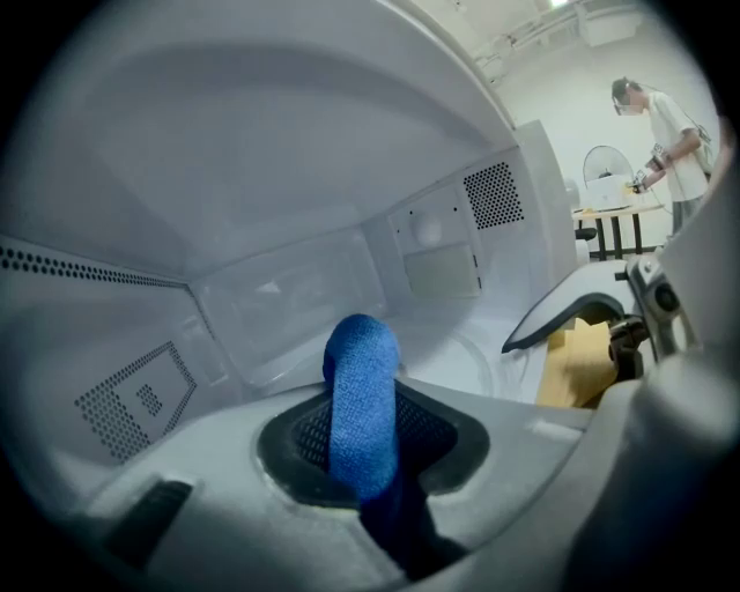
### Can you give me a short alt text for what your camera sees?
A robot gripper holds a blue fabric item inside a white microwave while a person works at a table in the background.

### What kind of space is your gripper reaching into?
The inside of a microwave oven

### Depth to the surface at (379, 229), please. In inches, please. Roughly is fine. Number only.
11

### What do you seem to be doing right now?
Wiping the inside of a microwave

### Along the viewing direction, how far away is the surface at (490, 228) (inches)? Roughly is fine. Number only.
6

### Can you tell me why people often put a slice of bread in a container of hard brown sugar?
The sugar absorbs moisture from the bread, which softens it again.

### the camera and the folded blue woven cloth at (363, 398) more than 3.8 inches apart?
No

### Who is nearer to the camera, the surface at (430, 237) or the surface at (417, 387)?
surface at (417, 387)

